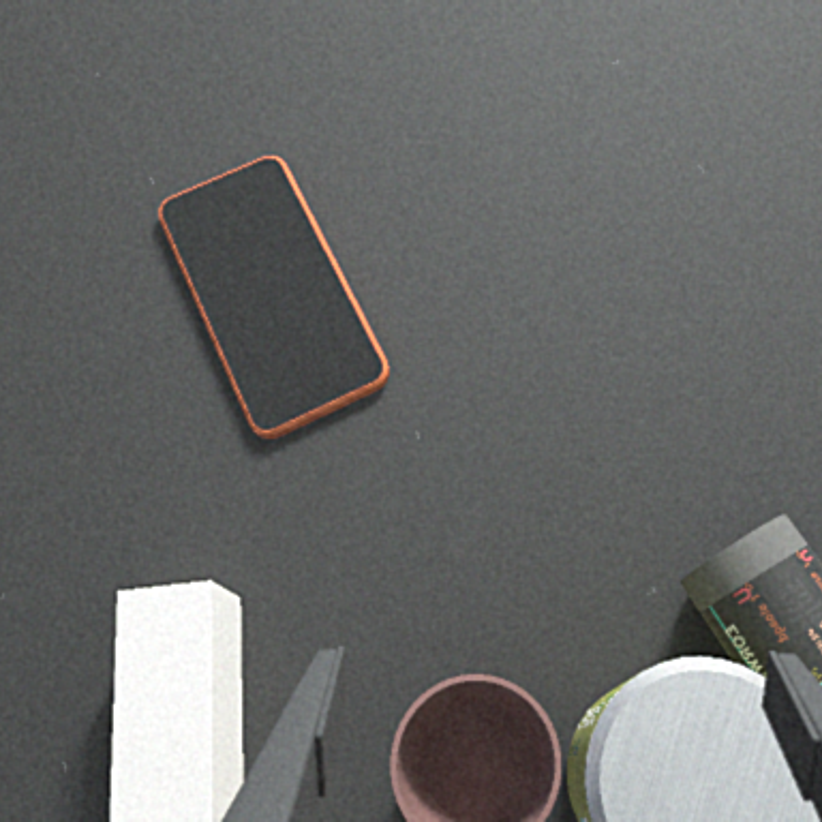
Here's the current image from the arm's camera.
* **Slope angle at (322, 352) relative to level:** 0°
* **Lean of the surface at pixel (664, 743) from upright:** 90°
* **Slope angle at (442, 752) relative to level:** 0°
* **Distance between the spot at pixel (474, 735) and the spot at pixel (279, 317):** 21.6 centimetres
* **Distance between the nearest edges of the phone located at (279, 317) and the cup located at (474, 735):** 14.2 centimetres
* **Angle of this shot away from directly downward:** 22°
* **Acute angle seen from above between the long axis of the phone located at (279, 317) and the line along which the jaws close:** 63°
